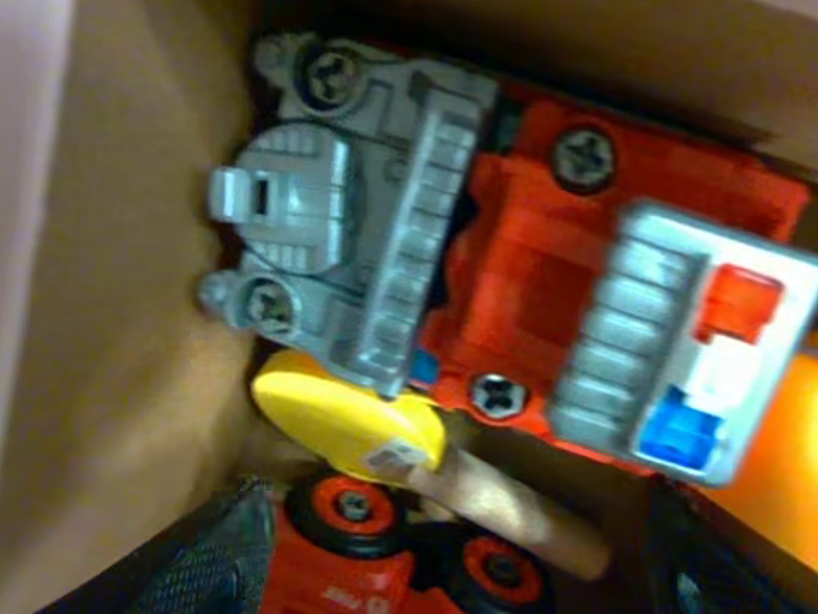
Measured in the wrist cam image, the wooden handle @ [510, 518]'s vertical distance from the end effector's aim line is 42 mm down.
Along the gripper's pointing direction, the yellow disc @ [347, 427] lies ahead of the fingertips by 38 mm.
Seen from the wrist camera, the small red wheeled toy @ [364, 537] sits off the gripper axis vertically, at 41 mm down.
